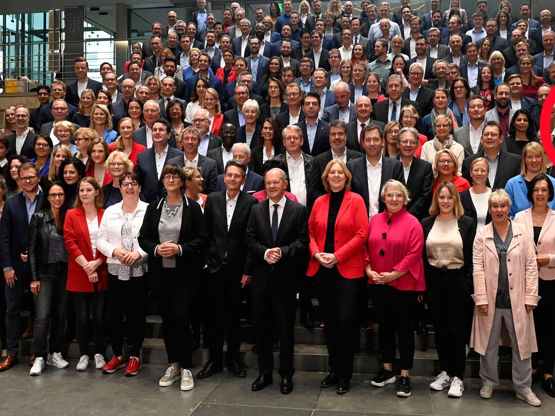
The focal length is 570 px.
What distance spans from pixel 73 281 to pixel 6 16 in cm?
1753

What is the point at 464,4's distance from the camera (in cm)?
1576

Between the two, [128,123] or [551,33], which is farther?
[551,33]

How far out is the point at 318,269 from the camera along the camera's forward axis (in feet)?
16.4

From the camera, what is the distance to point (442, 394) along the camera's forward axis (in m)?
4.77

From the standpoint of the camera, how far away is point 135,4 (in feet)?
56.8

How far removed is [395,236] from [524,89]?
4286 mm

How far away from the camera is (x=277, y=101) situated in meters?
7.68

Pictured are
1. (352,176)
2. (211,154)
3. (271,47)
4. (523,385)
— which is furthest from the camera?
(271,47)

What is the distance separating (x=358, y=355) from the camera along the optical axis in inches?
212

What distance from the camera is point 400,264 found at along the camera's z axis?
15.6 ft

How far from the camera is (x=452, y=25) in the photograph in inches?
397

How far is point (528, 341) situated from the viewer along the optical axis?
182 inches

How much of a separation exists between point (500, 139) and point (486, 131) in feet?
0.61

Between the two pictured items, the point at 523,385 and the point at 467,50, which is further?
the point at 467,50

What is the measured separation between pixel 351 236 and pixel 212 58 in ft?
21.5

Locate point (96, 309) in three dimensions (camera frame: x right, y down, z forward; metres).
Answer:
(-1.74, 0.98, 5.63)

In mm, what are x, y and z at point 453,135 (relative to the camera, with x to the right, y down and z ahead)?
(2029, -840, 6430)

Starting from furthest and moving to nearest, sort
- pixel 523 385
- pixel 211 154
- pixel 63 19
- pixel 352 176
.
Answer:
pixel 63 19
pixel 211 154
pixel 352 176
pixel 523 385

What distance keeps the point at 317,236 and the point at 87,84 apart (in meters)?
5.96

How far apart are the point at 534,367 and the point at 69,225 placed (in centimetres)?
454

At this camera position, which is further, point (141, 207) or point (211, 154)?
point (211, 154)

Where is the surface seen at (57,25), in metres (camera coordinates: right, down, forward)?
(-6.79, -5.68, 18.07)
